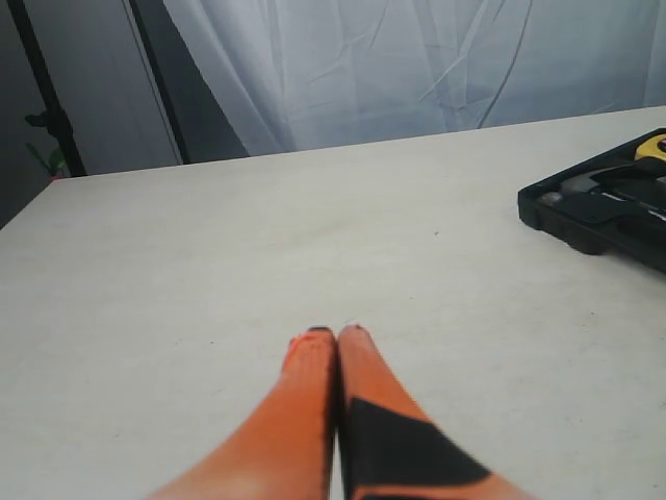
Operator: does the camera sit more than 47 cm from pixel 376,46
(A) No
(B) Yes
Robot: (B) Yes
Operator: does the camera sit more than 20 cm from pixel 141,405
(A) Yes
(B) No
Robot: (A) Yes
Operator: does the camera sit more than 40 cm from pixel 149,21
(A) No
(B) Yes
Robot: (B) Yes
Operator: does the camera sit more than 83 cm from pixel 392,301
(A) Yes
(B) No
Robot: (B) No
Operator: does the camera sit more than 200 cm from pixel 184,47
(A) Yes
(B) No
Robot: (B) No
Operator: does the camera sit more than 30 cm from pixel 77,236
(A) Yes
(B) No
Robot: (A) Yes
